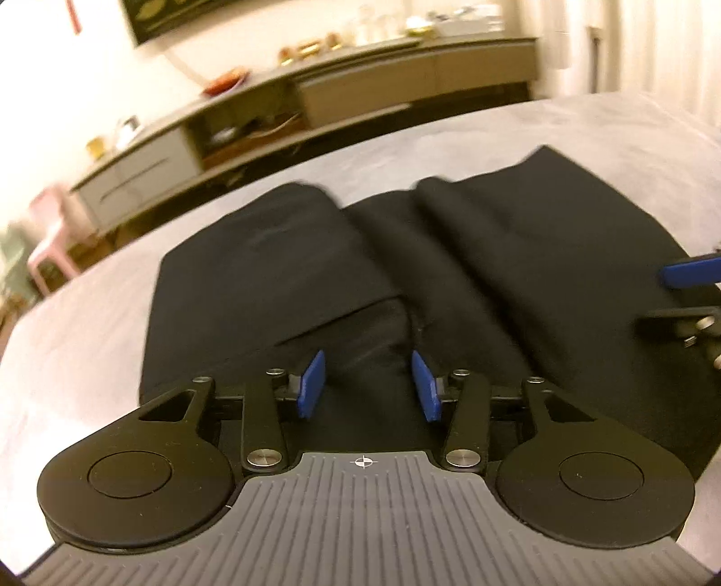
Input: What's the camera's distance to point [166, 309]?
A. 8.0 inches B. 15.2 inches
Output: A. 8.0 inches
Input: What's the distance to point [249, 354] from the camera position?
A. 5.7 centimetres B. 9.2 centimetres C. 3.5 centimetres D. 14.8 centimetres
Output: D. 14.8 centimetres
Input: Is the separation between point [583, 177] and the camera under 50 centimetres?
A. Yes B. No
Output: A. Yes
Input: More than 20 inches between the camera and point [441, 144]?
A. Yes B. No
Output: B. No
